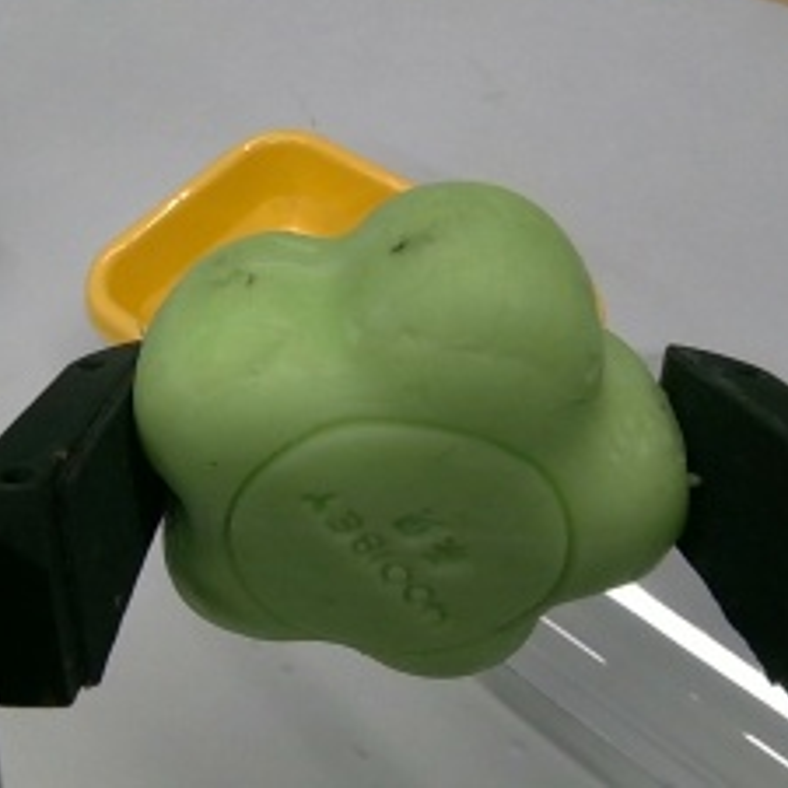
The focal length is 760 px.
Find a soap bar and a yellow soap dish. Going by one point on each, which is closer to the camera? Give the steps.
Soap bar: at (411, 446), depth ≈ 7.3 cm
Yellow soap dish: at (288, 183), depth ≈ 25.1 cm
Comparison: 7.3 < 25.1
Answer: soap bar
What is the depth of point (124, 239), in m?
0.22
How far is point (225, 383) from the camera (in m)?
0.07
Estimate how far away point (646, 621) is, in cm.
18.4
